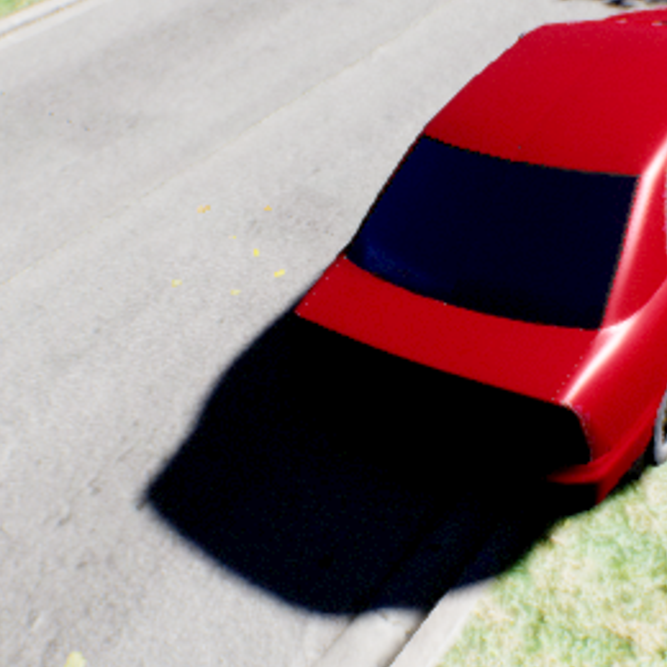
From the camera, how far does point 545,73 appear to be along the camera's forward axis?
14.7 feet

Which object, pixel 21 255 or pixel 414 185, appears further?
pixel 21 255

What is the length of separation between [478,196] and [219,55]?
19.6 feet

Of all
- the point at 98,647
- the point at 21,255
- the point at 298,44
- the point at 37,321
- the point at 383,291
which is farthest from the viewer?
the point at 298,44

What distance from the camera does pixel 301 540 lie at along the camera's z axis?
4.60 meters

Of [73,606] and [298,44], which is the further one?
[298,44]

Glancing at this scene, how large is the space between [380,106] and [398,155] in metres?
0.90

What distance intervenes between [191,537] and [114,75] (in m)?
6.10

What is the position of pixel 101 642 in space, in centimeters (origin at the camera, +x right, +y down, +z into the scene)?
(-112, 155, 443)

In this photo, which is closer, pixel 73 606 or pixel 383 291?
pixel 383 291

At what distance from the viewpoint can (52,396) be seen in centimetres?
578

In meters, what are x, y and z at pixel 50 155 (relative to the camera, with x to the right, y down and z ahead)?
(-2.57, -1.68, 8.15)

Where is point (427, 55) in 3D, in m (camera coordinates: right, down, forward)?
(1.01, -2.91, 8.41)

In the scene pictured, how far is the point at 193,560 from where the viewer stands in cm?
466

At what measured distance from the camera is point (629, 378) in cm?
353

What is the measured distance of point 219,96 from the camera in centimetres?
847

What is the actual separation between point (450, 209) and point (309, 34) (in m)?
5.84

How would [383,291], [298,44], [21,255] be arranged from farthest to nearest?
[298,44]
[21,255]
[383,291]

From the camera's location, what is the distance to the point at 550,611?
388 centimetres

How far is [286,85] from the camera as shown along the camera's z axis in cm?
840

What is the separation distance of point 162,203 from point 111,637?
12.6 feet

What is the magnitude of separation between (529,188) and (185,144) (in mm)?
4697

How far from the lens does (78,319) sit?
6306 millimetres
